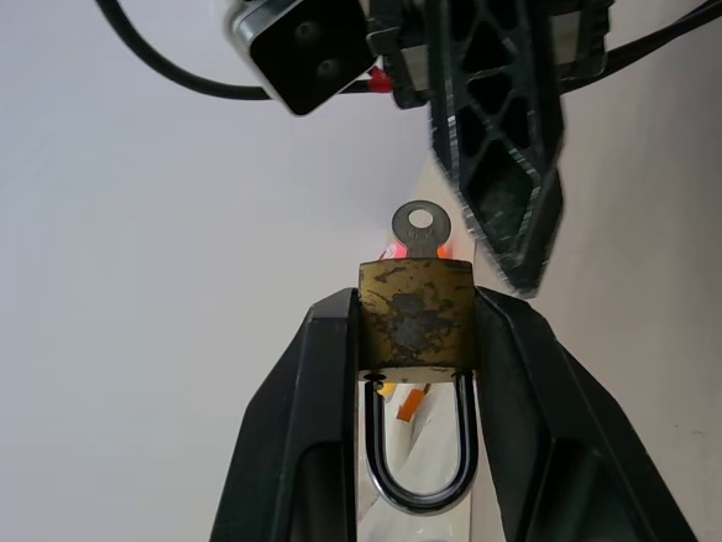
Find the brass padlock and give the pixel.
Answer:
[414,312]

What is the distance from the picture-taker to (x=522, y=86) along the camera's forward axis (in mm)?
91

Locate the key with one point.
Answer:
(422, 223)

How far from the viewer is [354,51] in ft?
0.53

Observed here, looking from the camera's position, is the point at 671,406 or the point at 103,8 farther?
the point at 671,406

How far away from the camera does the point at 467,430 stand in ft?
0.30

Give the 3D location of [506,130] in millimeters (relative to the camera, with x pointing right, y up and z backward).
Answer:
(28, 27, -93)

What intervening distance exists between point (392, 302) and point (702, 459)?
0.439 ft

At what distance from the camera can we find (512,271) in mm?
98

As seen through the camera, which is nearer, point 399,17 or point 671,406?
point 399,17

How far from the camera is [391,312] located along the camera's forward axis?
0.09 m

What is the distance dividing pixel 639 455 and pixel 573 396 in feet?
0.03

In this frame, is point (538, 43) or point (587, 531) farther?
point (538, 43)

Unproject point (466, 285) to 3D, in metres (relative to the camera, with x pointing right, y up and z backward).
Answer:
(0.021, -0.003, -0.095)

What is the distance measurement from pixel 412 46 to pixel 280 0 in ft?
0.15

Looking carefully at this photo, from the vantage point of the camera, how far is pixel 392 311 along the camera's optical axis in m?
0.09

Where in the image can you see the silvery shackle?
[419,447]

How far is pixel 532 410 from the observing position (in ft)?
0.21

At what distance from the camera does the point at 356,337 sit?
0.278ft

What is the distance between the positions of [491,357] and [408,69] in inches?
3.55
